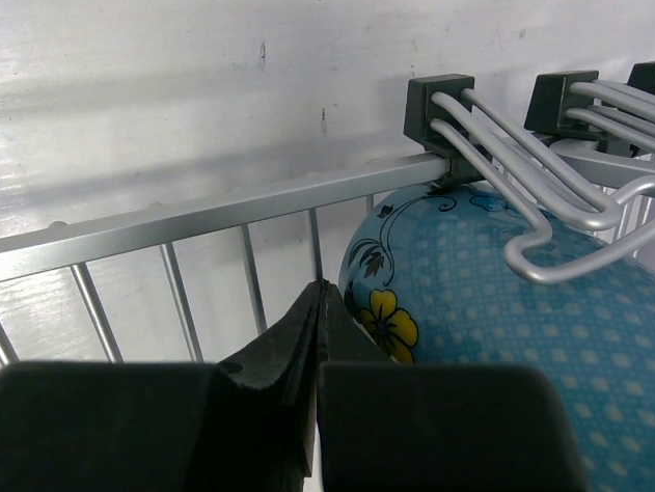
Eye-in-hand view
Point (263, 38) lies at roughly 16 centimeters from the camera.
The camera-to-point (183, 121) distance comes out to 15 centimeters.
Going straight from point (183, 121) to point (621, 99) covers 15 centimeters.
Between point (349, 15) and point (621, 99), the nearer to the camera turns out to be point (621, 99).
